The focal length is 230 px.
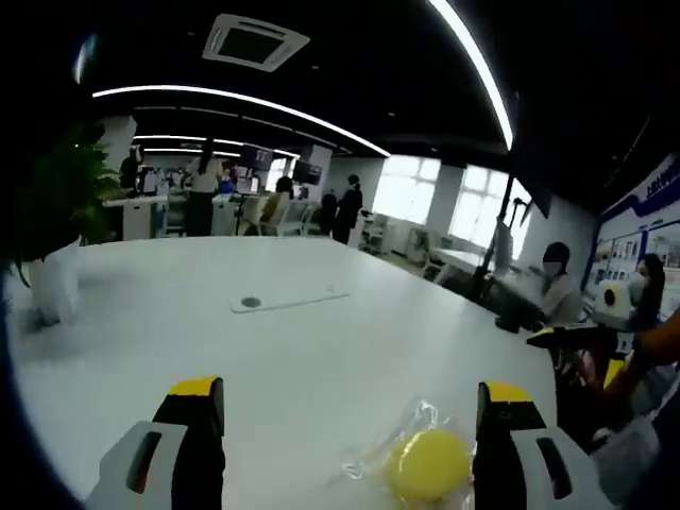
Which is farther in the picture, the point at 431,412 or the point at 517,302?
the point at 517,302

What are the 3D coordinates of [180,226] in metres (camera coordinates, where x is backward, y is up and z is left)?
(-2.183, 0.643, 2.172)

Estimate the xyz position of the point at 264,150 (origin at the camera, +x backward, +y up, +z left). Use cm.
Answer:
(-280.0, 191.1, 131.6)

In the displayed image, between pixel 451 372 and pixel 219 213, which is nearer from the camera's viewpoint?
pixel 451 372

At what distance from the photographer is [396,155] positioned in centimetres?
521.5

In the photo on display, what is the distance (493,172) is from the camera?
371.1 centimetres

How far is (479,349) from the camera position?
1.435 feet

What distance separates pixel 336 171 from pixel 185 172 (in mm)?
5119

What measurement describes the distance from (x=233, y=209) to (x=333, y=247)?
2363 millimetres

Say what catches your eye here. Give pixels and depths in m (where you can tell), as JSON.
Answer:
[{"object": "seated person", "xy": [553, 292]}, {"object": "plant", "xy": [53, 223]}, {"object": "round block", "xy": [428, 465]}, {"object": "small round disc", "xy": [251, 302], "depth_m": 0.418}]

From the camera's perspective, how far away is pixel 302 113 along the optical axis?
3251 millimetres

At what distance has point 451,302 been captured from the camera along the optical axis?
703 millimetres

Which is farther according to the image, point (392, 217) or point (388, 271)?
point (392, 217)

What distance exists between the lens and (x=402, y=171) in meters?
5.174

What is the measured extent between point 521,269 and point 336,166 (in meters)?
6.219

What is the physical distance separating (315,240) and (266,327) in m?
0.828

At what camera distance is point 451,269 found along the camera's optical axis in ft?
7.145

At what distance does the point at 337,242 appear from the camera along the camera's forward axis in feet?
3.933
